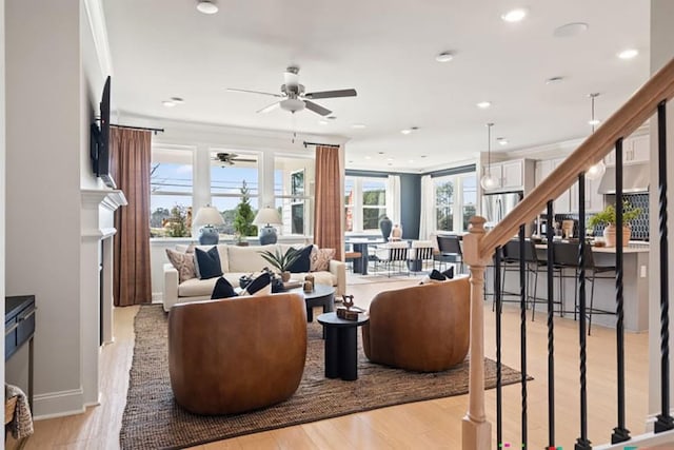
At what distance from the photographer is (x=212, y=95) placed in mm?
5086

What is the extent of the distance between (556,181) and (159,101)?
5.17 m

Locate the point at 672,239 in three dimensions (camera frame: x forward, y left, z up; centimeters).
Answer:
(189, -150, -7)

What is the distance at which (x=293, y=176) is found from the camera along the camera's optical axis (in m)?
7.66

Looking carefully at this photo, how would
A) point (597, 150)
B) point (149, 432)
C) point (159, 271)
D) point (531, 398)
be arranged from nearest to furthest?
1. point (597, 150)
2. point (149, 432)
3. point (531, 398)
4. point (159, 271)

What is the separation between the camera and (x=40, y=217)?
2510 millimetres

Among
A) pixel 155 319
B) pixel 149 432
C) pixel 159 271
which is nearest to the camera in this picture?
pixel 149 432

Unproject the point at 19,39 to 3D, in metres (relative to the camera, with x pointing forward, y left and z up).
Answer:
(2.46, 1.85, 1.08)

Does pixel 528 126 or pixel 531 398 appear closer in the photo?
pixel 531 398

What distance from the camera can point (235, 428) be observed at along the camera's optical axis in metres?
2.36

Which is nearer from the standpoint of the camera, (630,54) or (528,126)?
(630,54)

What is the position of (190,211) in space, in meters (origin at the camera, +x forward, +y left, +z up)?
(6.78, 2.36, 0.22)

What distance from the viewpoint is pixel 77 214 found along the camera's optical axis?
259 centimetres

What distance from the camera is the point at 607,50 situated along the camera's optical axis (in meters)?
3.69

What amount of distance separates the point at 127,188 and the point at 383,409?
5.01m

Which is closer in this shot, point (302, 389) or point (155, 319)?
point (302, 389)

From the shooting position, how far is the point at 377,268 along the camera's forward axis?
10.3 meters

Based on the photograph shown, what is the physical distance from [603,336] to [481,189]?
541 centimetres

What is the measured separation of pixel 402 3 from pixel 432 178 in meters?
8.71

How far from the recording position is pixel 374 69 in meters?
4.23

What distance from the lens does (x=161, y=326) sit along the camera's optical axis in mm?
4750

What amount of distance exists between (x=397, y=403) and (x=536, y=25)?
9.71ft

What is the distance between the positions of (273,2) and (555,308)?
15.8 feet
